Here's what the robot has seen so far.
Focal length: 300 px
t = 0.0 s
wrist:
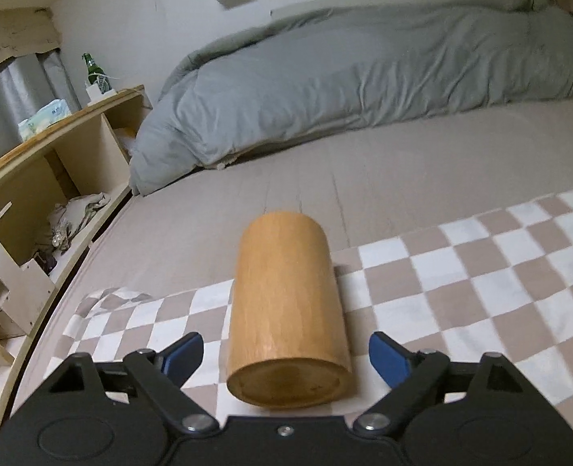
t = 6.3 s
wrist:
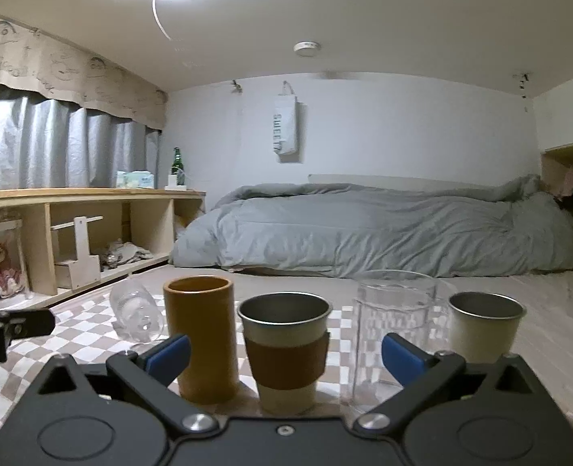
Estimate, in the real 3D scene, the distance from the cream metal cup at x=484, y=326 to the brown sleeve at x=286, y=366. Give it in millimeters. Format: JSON {"answer_mm": 180}
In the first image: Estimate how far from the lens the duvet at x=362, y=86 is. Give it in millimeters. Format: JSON {"answer_mm": 712}
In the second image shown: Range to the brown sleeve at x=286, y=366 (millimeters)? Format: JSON {"answer_mm": 236}
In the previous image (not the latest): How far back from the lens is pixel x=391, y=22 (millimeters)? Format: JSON {"answer_mm": 769}
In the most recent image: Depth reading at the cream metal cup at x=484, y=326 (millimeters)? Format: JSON {"answer_mm": 215}
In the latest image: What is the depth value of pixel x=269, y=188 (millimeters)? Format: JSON {"answer_mm": 1482}
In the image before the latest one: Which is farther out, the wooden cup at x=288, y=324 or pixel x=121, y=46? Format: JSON {"answer": "pixel x=121, y=46"}
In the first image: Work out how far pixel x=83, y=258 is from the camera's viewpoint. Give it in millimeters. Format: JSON {"answer_mm": 614}
